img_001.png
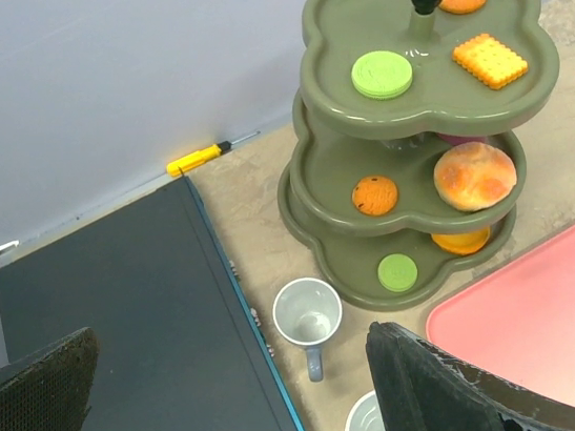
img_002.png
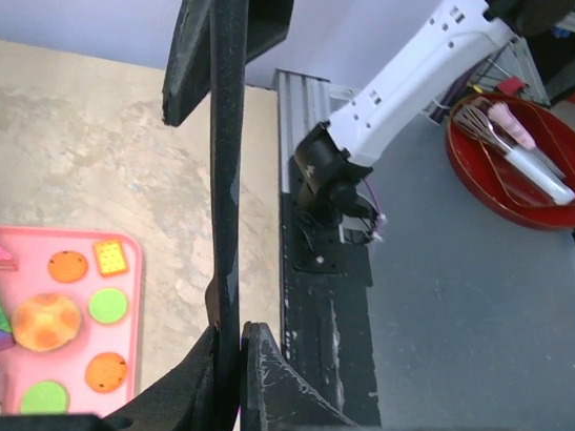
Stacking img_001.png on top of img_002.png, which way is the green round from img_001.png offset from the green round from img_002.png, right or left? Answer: Right.
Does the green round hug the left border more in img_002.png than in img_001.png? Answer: Yes.
